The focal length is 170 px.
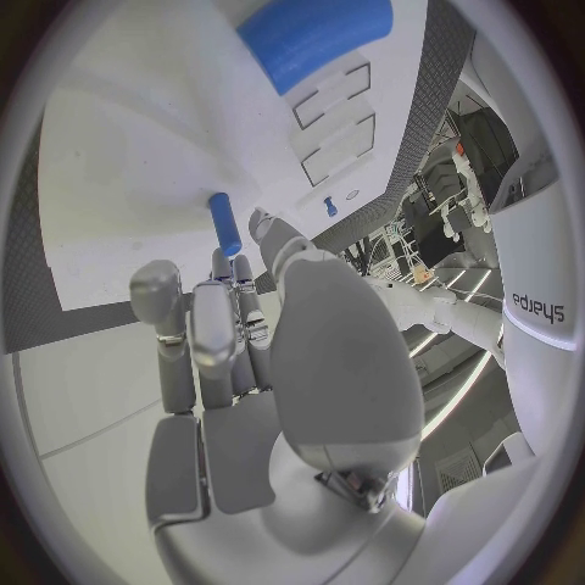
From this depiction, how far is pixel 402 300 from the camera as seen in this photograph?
393mm

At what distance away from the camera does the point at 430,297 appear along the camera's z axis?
1.290 ft

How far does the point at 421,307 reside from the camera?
15.55 inches

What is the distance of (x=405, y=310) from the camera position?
0.392 meters

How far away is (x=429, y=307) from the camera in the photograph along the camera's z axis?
0.389 m

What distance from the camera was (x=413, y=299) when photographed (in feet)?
1.305
